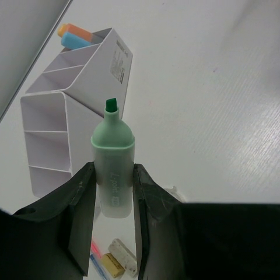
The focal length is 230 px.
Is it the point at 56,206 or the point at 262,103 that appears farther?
the point at 262,103

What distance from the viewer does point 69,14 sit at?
21.80 inches

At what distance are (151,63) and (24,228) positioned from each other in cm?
39.1

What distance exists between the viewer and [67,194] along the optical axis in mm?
90

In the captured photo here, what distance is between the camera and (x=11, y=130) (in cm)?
53.4

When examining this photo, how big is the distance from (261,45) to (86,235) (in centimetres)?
34.1

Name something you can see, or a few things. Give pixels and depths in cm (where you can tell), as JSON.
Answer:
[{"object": "pale green highlighter", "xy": [113, 146], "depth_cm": 11.9}, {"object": "lilac-white organiser", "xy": [63, 117]}]

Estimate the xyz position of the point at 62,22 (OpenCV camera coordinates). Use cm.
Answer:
(-19.6, -29.6, 55.9)

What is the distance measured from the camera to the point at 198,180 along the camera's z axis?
31.4 centimetres

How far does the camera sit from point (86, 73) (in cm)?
30.7

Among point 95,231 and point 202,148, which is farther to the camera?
point 95,231

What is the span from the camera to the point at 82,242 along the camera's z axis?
0.313 feet

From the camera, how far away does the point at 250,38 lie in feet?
1.100

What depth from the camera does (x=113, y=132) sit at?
0.381ft

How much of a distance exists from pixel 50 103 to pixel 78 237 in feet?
0.898

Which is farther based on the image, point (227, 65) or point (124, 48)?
point (124, 48)

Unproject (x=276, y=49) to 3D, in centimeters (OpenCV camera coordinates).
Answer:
(18.1, -12.1, 31.6)

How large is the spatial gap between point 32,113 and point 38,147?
54mm
